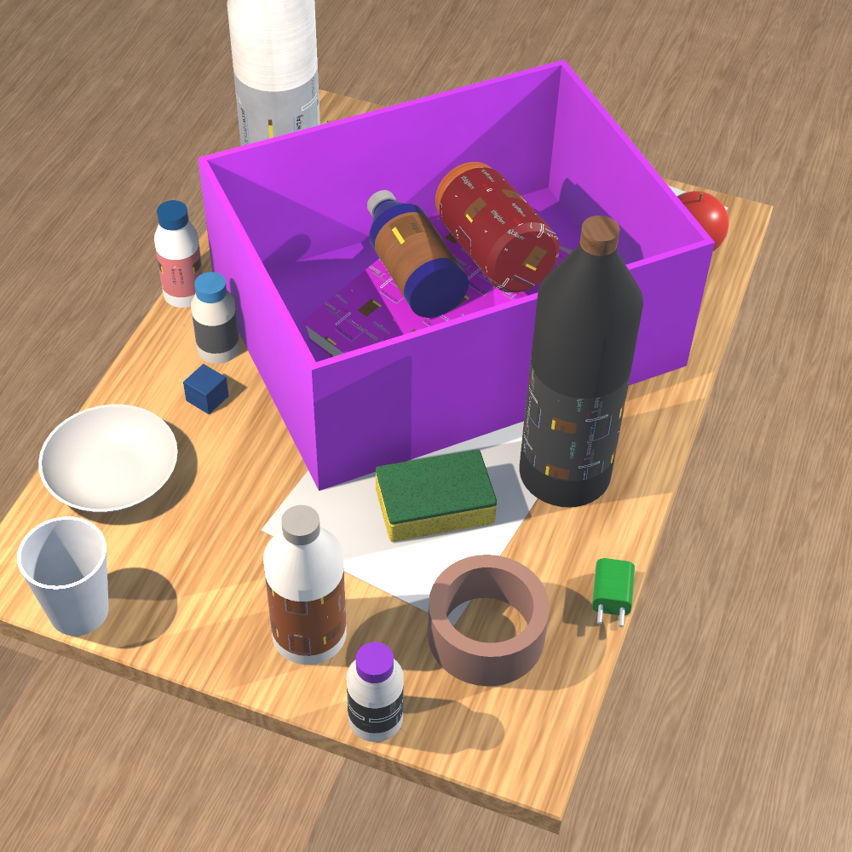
depth of the cup at (64, 564)
(in m) 1.30 meters or so.
Please tell me whether pixel (469, 762) or the jar at (497, 227) is farther from the camera. The jar at (497, 227) is the more distant one.
How far from the camera would you say pixel (368, 88) is? (in m) Maybe 3.30 meters.
